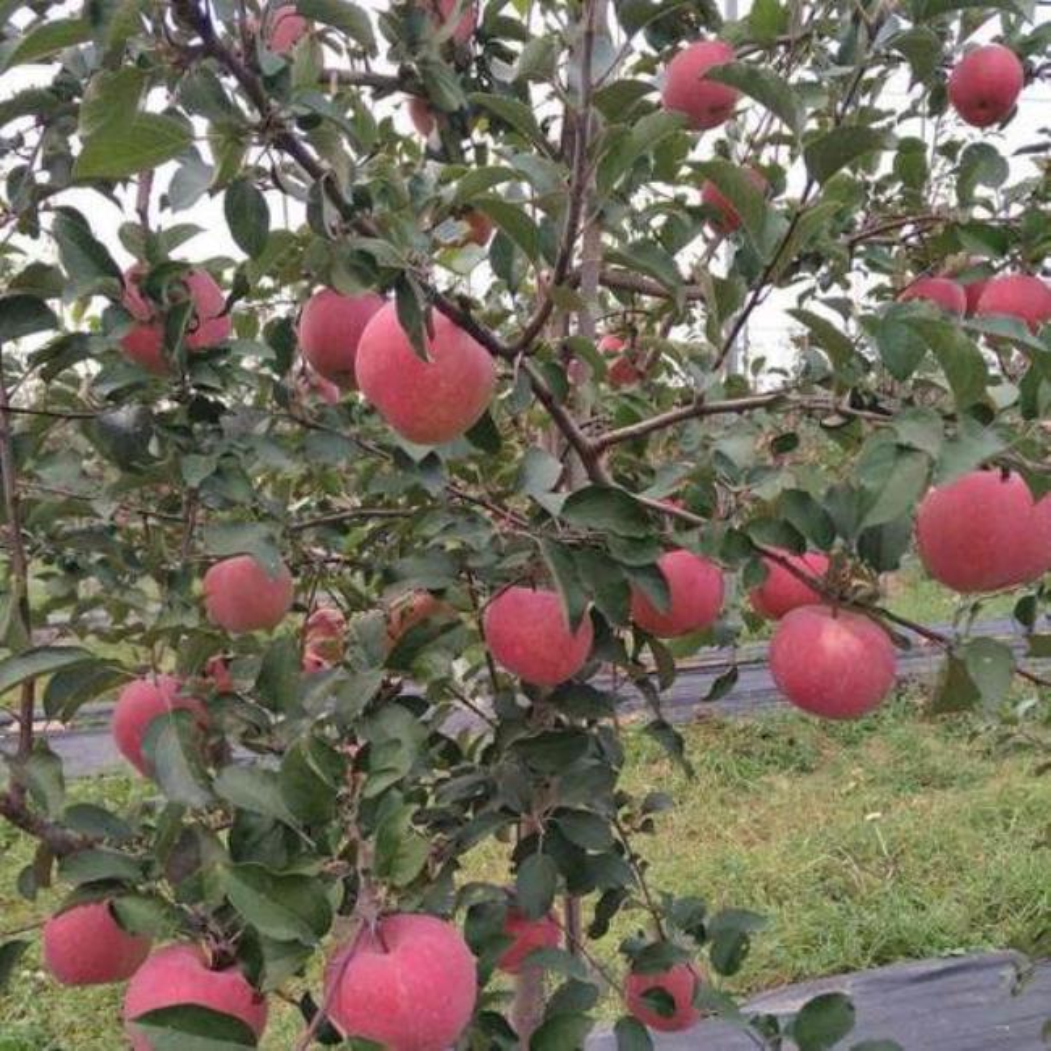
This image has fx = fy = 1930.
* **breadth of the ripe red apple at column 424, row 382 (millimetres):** 89
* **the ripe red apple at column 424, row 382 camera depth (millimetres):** 1194
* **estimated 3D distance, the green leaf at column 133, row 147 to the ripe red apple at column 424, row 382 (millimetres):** 228
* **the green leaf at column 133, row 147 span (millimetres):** 70
